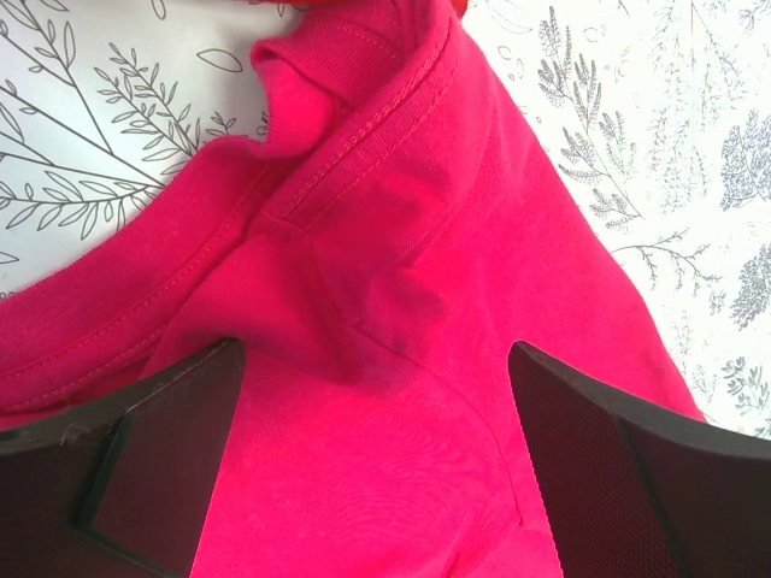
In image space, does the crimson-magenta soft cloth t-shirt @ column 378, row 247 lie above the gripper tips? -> Yes.
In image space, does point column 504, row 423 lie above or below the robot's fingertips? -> Point column 504, row 423 appears below the robot's fingertips in the image.
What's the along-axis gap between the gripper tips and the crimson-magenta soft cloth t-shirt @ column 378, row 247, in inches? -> That'd be 0.7 inches.
